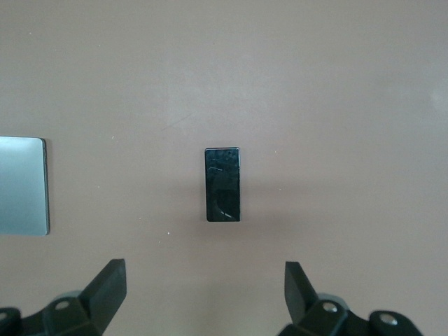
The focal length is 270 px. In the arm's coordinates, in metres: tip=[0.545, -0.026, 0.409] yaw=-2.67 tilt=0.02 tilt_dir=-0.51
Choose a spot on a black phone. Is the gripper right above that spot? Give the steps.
Black phone: at (221, 160)
Spot straight below the gripper: (221, 178)
Offset right in the image ≈ 0.002 m
Offset up in the image ≈ 0.037 m
Image right, in the arm's axes = (cos(yaw), sin(yaw)) = (cos(-2.67), sin(-2.67)) = (-0.891, -0.454)
Image up, in the arm's axes = (-sin(yaw), cos(yaw)) = (0.454, -0.891)
Move = offset right × image right + offset up × image up = 0.002 × (-0.891, -0.454) + 0.037 × (0.454, -0.891) = (0.015, -0.034) m
Goal = tip + move = (0.545, -0.026) + (0.015, -0.034) = (0.560, -0.060) m
Distance to move = √(0.015² + (-0.034)²) = 0.037 m
Lined up (within 0.02 m)? 0.037 ≥ 0.02, so no
